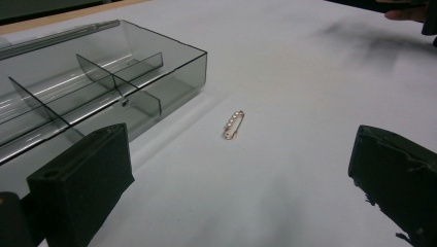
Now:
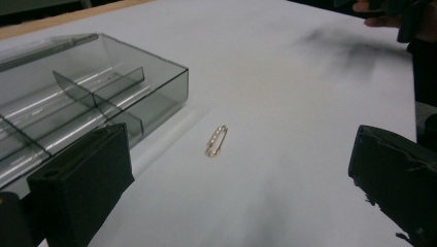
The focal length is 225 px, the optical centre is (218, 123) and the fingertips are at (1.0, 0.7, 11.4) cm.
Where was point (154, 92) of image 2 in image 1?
[172, 72]
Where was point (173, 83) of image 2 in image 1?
[192, 65]
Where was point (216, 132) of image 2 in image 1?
[233, 116]
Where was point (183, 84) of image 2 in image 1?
[202, 67]
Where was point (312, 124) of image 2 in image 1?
[331, 112]
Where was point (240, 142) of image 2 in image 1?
[257, 127]
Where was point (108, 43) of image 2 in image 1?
[129, 29]
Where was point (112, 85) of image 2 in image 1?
[132, 68]
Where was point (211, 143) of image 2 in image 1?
[228, 127]
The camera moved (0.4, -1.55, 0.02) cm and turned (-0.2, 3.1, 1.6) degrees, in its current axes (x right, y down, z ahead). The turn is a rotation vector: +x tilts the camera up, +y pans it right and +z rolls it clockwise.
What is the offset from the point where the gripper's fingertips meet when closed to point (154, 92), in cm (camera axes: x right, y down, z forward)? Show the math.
Match in image 1: (172, 72)
Lens distortion: small
Without the rotation = (172, 72) rotated by (0.2, -3.1, -1.6) degrees = (158, 72)
Shift in y = 72 − 92 = -20 px
Pixels from centre = 72 − 123 = -51 px
Depth = (focal length × move down − pixels from centre × move ahead) / shift = (225 × (-1.55) − (-51) × 0.02) / (-20) = (-348.75 − (-1.02)) / (-20) = -347.73 / (-20) = 17.4 cm
Right of the camera = (x − centre x) × depth / focal length = (154 − 218) × 17.4 / 225 = -4.9 cm
Down from the camera = (y − centre y) × depth / focal length = (92 − 123) × 17.4 / 225 = -2.4 cm
From the fingertips = (right, down, depth) − fingertips = (-4.9, -2.4, 17.4) − (1.0, 0.7, 11.4) = (-5.9, -3.1, 6.0) cm
Is that point where the fingertips would close? no
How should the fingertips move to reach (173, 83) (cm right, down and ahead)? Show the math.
Match in image 1: (192, 65)
Lens distortion: small
Without the rotation = (192, 65) rotated by (0.2, -3.1, -1.6) degrees = (178, 65)
Shift in y = 65 − 83 = -18 px
Pixels from centre = 65 − 123 = -58 px
Depth = (focal length × move down − pixels from centre × move ahead) / shift = (225 × (-1.55) − (-58) × 0.02) / (-18) = (-348.75 − (-1.16)) / (-18) = -347.59 / (-18) = 19.3 cm
Right of the camera = (x − centre x) × depth / focal length = (173 − 218) × 19.3 / 225 = -3.9 cm
Down from the camera = (y − centre y) × depth / focal length = (83 − 123) × 19.3 / 225 = -3.4 cm
From the fingertips = (right, down, depth) − fingertips = (-3.9, -3.4, 19.3) − (1.0, 0.7, 11.4) = (-4.9, -4.1, 7.9) cm
Is that point where the fingertips would close? no
